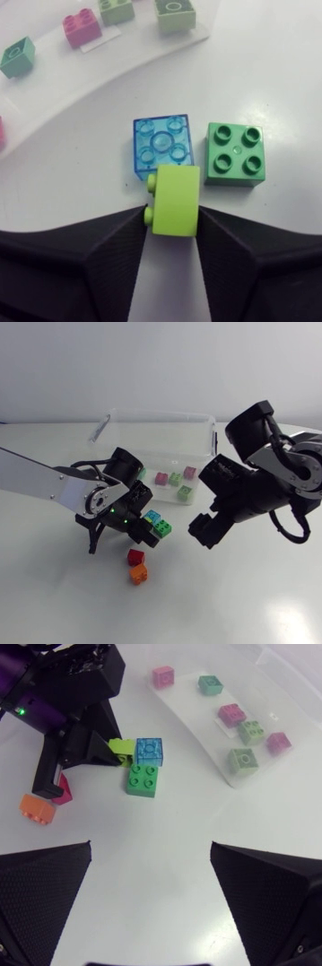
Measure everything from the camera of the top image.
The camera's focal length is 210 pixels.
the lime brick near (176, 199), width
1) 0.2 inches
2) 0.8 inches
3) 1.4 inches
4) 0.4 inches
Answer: 2
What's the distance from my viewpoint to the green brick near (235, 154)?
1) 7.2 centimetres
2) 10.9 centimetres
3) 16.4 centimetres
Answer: 2
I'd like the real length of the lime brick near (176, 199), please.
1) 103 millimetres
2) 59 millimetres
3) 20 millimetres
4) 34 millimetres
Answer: 4
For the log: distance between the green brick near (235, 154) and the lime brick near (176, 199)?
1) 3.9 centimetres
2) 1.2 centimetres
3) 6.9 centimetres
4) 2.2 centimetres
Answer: 1
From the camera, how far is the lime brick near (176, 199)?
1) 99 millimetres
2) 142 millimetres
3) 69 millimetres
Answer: 1
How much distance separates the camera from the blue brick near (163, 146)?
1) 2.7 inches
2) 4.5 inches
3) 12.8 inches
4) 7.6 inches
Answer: 2
